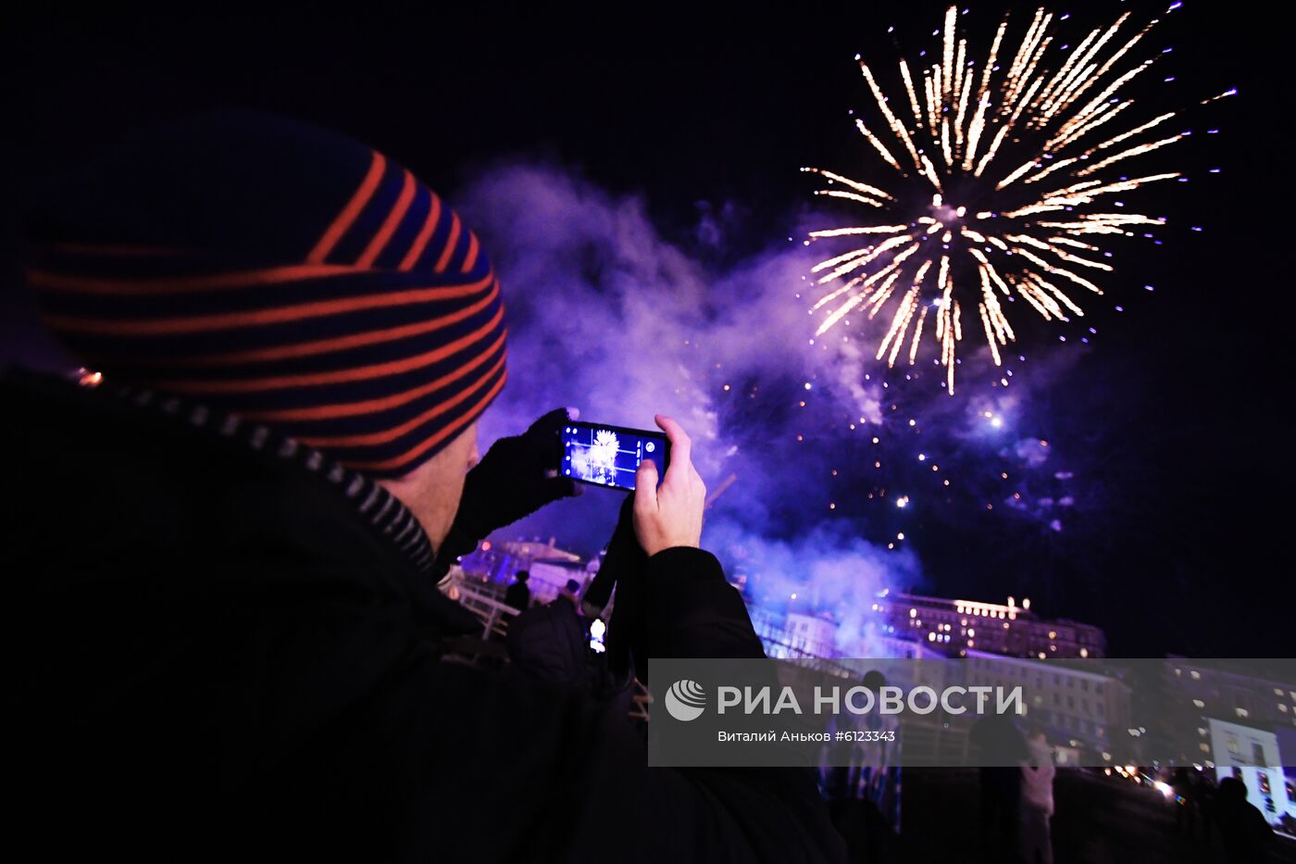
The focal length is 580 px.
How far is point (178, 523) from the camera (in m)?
0.20
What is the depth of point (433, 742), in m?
0.20
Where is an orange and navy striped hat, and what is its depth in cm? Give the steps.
Pixel: (278, 284)
Edges: (41, 206), (503, 362)
Span in the image = √((503 − 41)² + (362 − 206)²) = 488 px
Real span ≈ 20.3 cm
Depth = focal length × real span / span in the image = 580 × 20.3 / 488 = 24.1 cm
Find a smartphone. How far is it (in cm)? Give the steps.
Pixel: (611, 453)
Edges: (563, 452), (669, 455)
Span in the image = √((669 − 563)² + (455 − 452)²) = 106 px
Real span ≈ 13.0 cm
Depth = focal length × real span / span in the image = 580 × 13.0 / 106 = 71.1 cm
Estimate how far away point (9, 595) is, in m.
0.19
